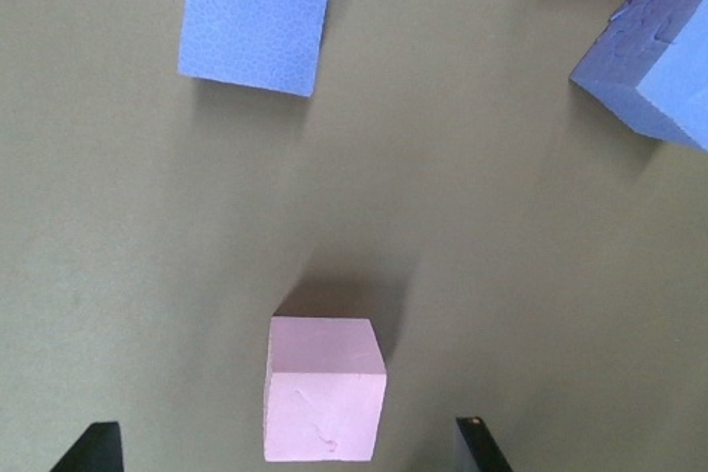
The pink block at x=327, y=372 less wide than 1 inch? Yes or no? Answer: no
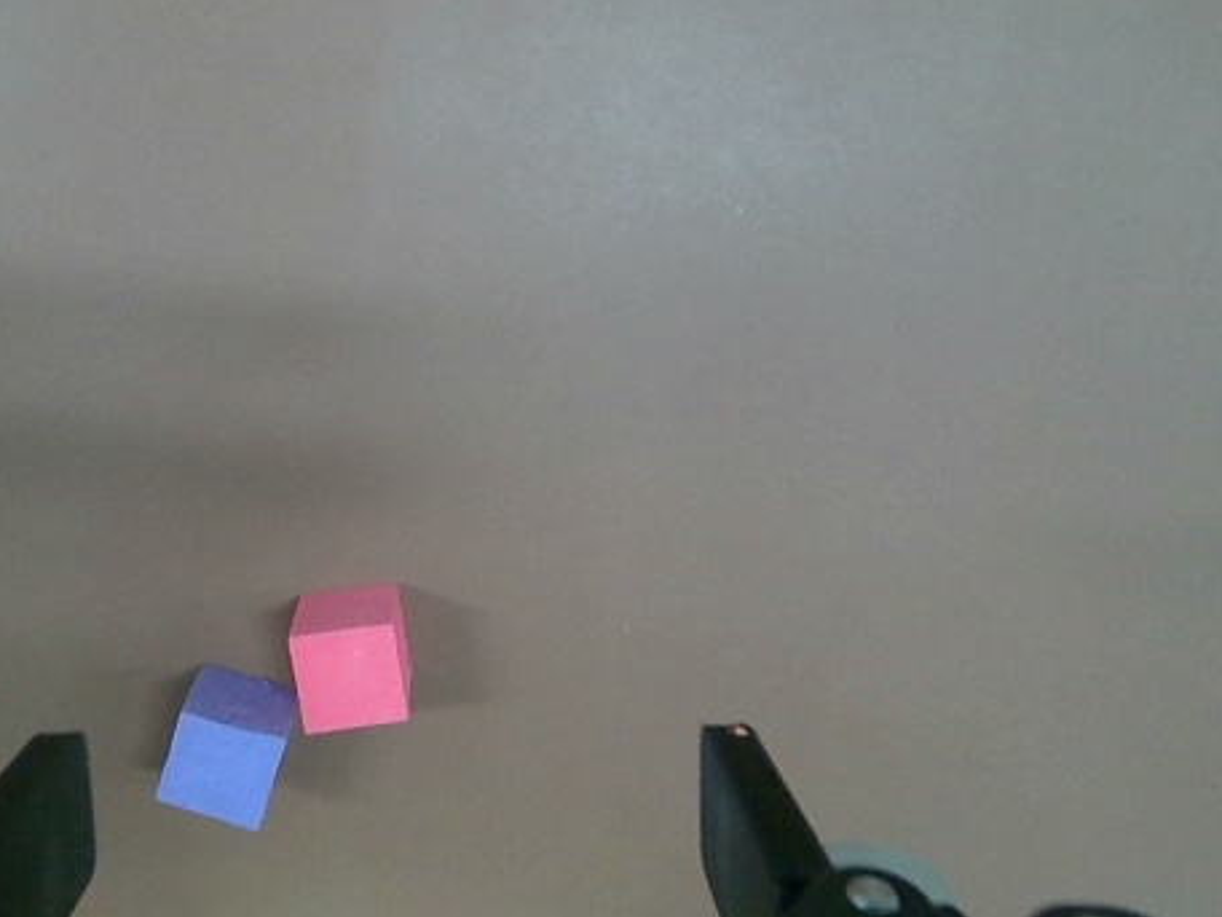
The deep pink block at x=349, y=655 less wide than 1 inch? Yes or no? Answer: no
